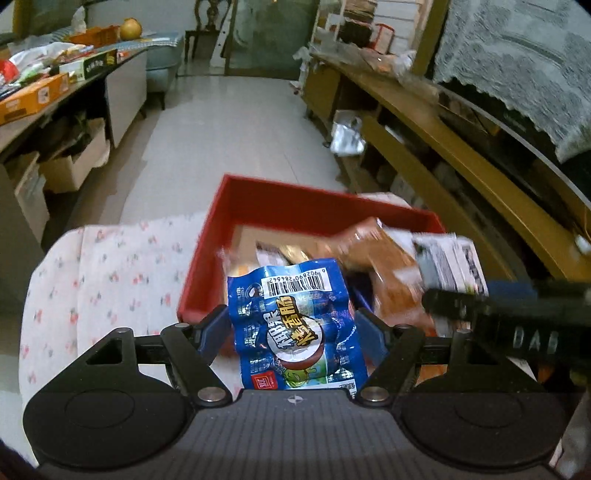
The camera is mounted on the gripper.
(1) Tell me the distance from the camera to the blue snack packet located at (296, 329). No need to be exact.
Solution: Approximately 139mm.
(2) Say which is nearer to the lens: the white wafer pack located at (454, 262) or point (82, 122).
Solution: The white wafer pack located at (454, 262).
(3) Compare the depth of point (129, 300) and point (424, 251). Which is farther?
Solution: Point (129, 300).
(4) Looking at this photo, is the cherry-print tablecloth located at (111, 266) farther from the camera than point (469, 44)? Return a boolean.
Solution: False
